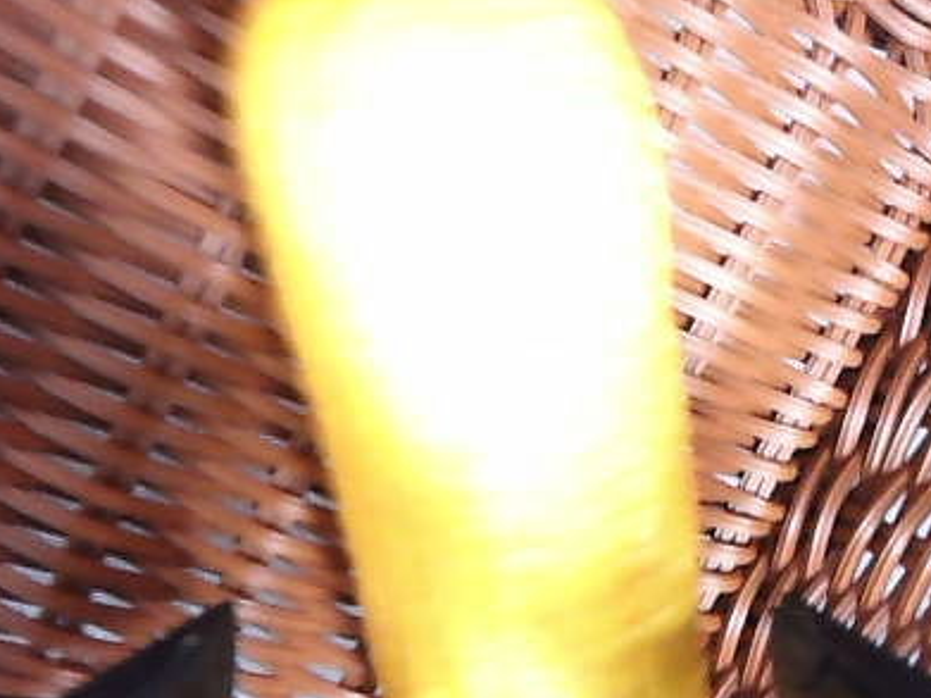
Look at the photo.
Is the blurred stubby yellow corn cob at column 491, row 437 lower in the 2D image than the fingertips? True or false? false
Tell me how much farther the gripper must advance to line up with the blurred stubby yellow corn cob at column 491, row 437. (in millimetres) 8 mm
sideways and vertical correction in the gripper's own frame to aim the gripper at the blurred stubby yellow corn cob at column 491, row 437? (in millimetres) 2 mm to the left and 23 mm up
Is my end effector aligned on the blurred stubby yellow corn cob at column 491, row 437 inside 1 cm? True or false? false
